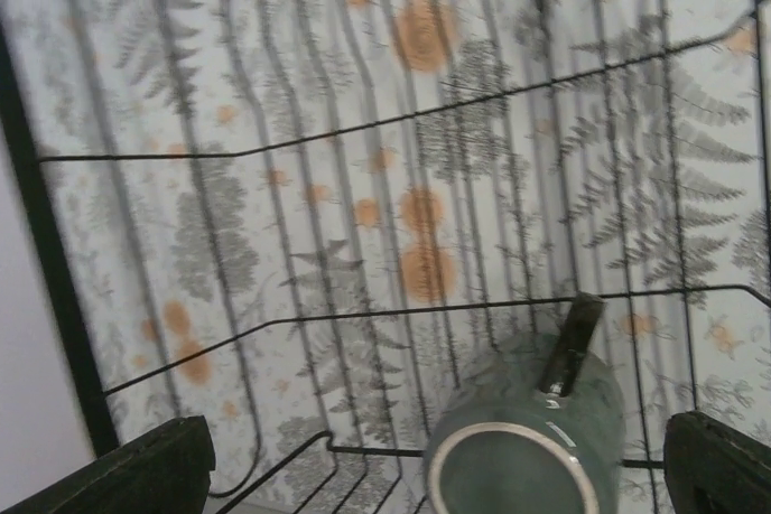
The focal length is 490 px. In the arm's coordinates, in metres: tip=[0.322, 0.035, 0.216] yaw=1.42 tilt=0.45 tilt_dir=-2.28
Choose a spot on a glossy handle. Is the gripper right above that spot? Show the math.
Glossy handle: pixel (584, 314)
Spot straight below the gripper: (571, 257)
Error right in the image ≈ 0.015 m
Error up in the image ≈ -0.013 m
Image right, in the arm's axes = (cos(yaw), sin(yaw)) = (cos(1.42), sin(1.42)) = (0.150, 0.989)
Image up, in the arm's axes = (-sin(yaw), cos(yaw)) = (-0.989, 0.150)
Move = error right · image right + error up · image up = 0.015 · (0.150, 0.989) + (-0.013) · (-0.989, 0.150) = (0.015, 0.013) m
New position = tip + move = (0.322, 0.035) + (0.015, 0.013) = (0.337, 0.048) m
Distance to move = √(0.015² + 0.013²) = 0.01985 m
Lined up (within 0.02 m)? 0.01985 < 0.02, so yes
